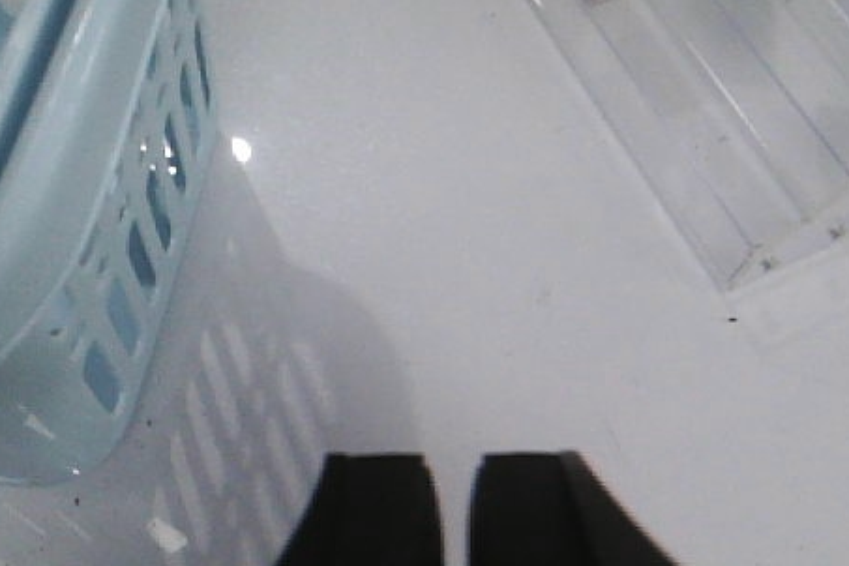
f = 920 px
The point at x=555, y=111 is zero inches above the table.
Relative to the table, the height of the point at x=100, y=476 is zero inches.
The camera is thirteen inches above the table.
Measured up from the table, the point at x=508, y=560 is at nine inches.
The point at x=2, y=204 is seven inches above the table.
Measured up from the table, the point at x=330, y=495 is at nine inches.
